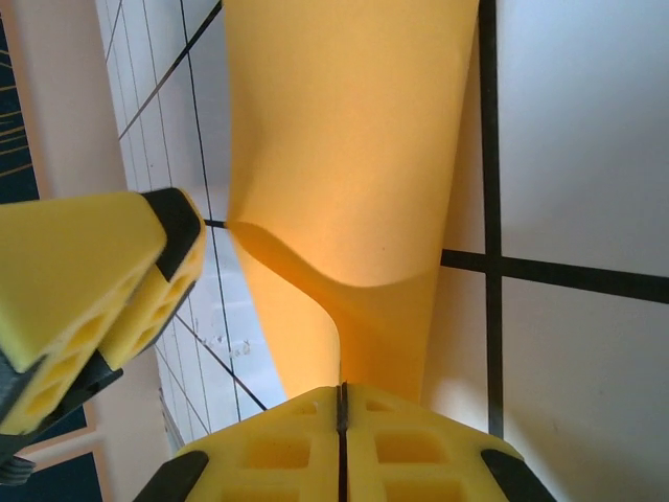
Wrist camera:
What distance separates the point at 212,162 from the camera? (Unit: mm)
Its depth is about 228 millimeters.
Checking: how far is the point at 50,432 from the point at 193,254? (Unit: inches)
That's roughly 26.3 inches.
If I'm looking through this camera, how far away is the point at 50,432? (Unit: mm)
Roughly 608 millimeters from the viewpoint.
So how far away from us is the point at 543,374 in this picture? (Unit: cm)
Close to 7.8 centimeters.
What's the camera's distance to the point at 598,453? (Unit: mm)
Estimated at 72 millimeters.
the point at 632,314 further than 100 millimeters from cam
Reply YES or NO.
NO
